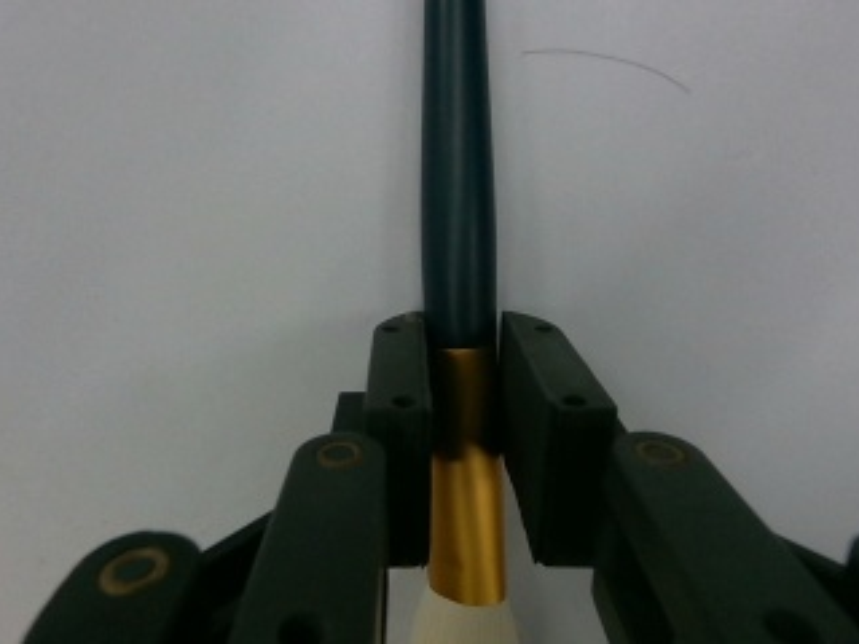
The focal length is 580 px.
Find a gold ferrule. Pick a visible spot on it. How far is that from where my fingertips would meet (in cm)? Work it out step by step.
Where the fingertips would meet: at (465, 361), depth ≈ 11.4 cm
Gold ferrule: at (465, 559), depth ≈ 8.9 cm
Ahead = object depth − fingertip depth = 8.9 − 11.4 = -2.5 cm
Right of the fingertips ≈ -0.2 cm
Down from the fingertips ≈ 2.9 cm
Straight-line distance = √(ahead² + right² + down²) = √((-2.5)² + (-0.2)² + 2.9²) = 3.8 cm
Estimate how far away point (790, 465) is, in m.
0.114
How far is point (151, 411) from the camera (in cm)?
10.8
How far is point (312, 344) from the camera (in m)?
0.107
